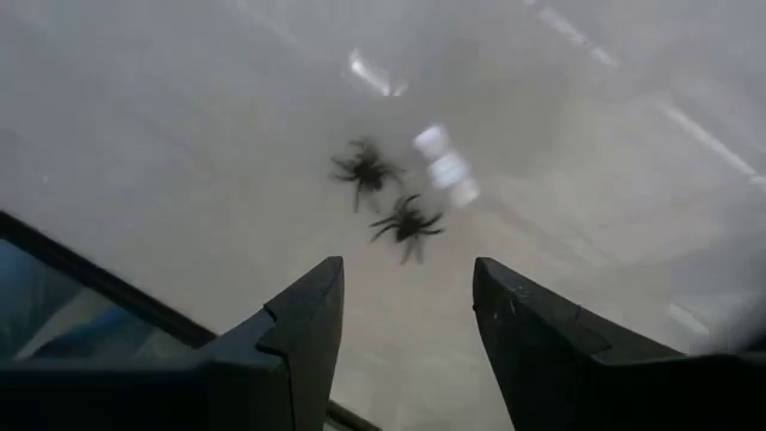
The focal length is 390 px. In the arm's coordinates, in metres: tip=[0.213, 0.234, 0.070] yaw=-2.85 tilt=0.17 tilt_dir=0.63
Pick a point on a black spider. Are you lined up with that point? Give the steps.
Black spider: pixel (411, 225)
Going straight down, the gripper lands at: (431, 191)
Gap right in the picture ≈ -0.008 m
Gap up in the picture ≈ -0.017 m
Picture right, in the arm's axes = (cos(yaw), sin(yaw)) = (cos(-2.85), sin(-2.85)) = (-0.958, -0.287)
Picture up, in the arm's axes = (-sin(yaw), cos(yaw)) = (0.287, -0.958)
Move = gap right × picture right + gap up × picture up = -0.008 × (-0.958, -0.287) + (-0.017) × (0.287, -0.958) = (0.003, 0.019) m
Target = tip + move = (0.213, 0.234) + (0.003, 0.019) = (0.216, 0.253) m
Distance to move = √(0.003² + 0.019²) = 0.019 m
Lined up (within 0.02 m)? 0.019 < 0.02, so yes
